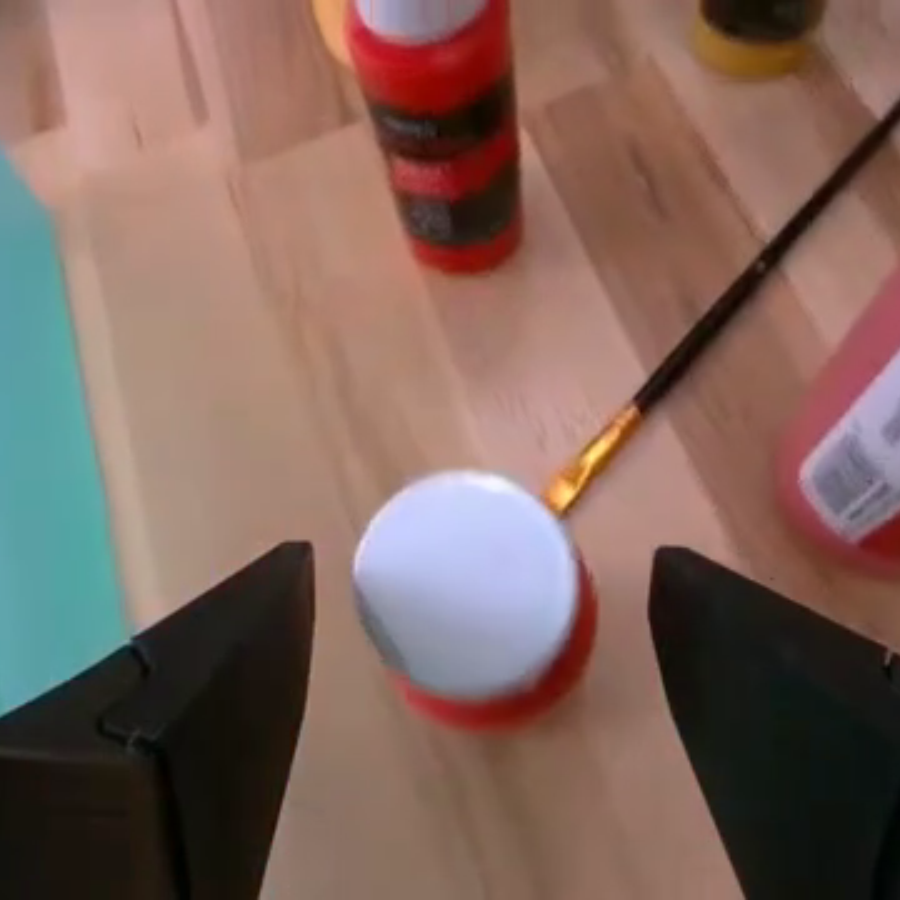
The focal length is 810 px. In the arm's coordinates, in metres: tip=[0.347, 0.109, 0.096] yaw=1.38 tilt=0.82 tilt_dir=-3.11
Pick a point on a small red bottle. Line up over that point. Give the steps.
Small red bottle: at (473, 601)
Where the gripper would land: (490, 597)
Gap right in the picture ≈ 0.001 m
Gap up in the picture ≈ -0.004 m
Picture right, in the arm's axes = (cos(yaw), sin(yaw)) = (cos(1.38), sin(1.38)) = (0.190, 0.982)
Picture up, in the arm's axes = (-sin(yaw), cos(yaw)) = (-0.982, 0.190)
Move = gap right × picture right + gap up × picture up = 0.001 × (0.190, 0.982) + (-0.004) × (-0.982, 0.190) = (0.004, 0.000) m
Target = tip + move = (0.347, 0.109) + (0.004, 0.000) = (0.351, 0.109) m
Distance to move = √(0.004² + 0.000²) = 0.004 m
Lined up to begin with (within 0.02 m)? 0.004 < 0.02, so yes
